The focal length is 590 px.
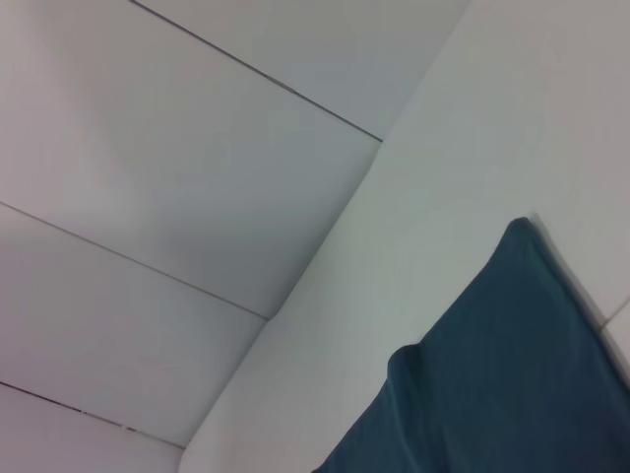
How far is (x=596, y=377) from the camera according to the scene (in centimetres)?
35.2

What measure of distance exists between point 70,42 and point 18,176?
0.242 meters

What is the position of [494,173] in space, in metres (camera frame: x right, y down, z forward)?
(0.166, -0.062, 0.572)

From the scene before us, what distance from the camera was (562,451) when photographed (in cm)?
35.0

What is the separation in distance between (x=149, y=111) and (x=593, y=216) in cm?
68.6

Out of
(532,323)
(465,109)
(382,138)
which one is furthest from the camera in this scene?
(382,138)

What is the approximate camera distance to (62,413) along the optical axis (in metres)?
1.198

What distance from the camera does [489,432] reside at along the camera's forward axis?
0.416 meters

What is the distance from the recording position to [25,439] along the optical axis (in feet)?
3.677

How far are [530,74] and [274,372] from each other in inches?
22.69

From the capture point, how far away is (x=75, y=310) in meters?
1.092

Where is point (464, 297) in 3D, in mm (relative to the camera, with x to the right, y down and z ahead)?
(125, 51, 523)

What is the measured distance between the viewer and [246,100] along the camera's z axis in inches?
35.39

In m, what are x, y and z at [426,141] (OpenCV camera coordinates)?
(0.137, -0.126, 0.772)

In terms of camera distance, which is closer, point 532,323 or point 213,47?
point 532,323

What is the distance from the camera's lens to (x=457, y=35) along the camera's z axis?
841 mm

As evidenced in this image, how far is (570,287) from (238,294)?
29.07 inches

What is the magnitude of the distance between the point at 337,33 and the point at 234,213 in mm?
331

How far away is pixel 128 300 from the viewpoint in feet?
3.541

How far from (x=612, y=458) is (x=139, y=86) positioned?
0.787 metres

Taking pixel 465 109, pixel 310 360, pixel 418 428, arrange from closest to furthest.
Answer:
pixel 418 428 → pixel 465 109 → pixel 310 360

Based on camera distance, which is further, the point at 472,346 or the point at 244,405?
the point at 244,405
